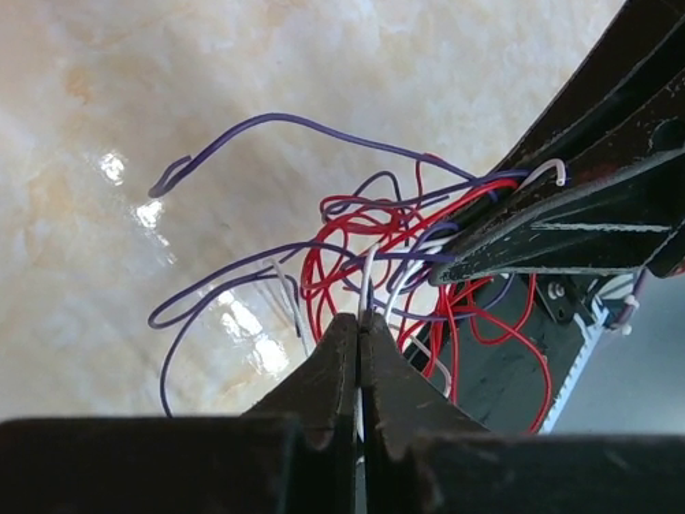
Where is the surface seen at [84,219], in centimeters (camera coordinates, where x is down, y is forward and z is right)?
(-1.5, 21.7, -10.4)

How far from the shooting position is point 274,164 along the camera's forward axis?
272mm

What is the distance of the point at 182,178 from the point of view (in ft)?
0.798

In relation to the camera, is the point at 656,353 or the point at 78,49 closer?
the point at 78,49

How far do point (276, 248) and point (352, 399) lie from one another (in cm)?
19.0

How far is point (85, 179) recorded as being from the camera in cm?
21.8

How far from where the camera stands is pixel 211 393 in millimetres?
244

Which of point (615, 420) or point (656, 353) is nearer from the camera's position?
point (615, 420)

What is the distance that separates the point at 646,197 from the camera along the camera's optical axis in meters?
0.170

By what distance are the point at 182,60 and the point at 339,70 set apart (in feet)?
0.303

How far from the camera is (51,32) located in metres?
0.214

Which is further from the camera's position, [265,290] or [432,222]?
[265,290]

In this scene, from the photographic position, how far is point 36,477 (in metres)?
0.033

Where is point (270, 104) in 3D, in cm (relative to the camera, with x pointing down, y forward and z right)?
(-7.8, 27.3, -3.7)

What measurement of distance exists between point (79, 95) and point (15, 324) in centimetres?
9.4

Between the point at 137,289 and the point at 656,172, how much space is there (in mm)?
200

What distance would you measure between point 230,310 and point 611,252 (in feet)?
0.540

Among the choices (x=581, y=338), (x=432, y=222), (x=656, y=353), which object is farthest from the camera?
(x=656, y=353)

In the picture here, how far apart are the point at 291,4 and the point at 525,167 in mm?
184

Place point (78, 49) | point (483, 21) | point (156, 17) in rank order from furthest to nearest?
point (483, 21) > point (156, 17) > point (78, 49)

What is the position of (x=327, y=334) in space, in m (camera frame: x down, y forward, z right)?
(0.018, 0.125, -0.003)

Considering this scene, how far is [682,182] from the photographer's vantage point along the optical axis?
158 millimetres

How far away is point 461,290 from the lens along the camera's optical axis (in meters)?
0.346
